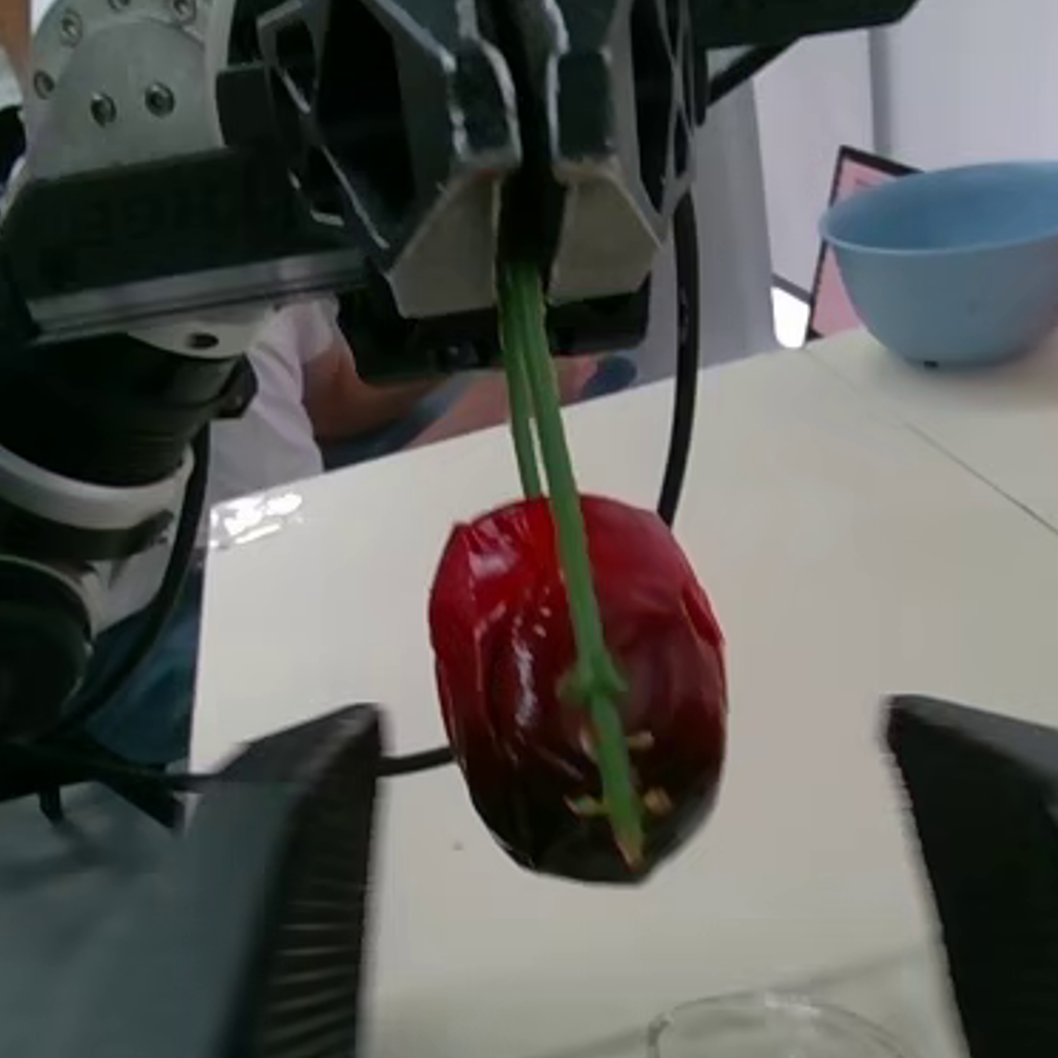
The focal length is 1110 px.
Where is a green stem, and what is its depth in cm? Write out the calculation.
Pixel: (598, 681)
Endpoints: (513, 265), (636, 864)
Apparent size = sqrt((636 - 513)**2 + (864 - 265)**2) = 611 px
Physical size ~ 4.8 cm
Depth = focal length * physical size / apparent size = 1110 * 4.8 / 611 = 8.7 cm
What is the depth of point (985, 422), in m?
0.586
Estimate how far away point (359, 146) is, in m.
0.085
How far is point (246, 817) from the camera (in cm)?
8.0
